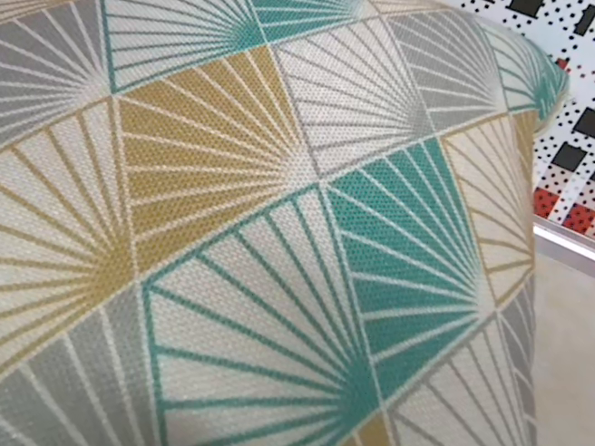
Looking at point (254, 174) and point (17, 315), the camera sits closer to point (17, 315).
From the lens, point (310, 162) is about 227 mm away.
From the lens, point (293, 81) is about 252 mm away.
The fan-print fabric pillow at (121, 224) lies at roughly 193 mm from the camera.
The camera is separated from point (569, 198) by 520 mm.
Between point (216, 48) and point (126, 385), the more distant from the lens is point (216, 48).
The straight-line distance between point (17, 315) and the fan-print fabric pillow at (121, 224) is 40 mm.
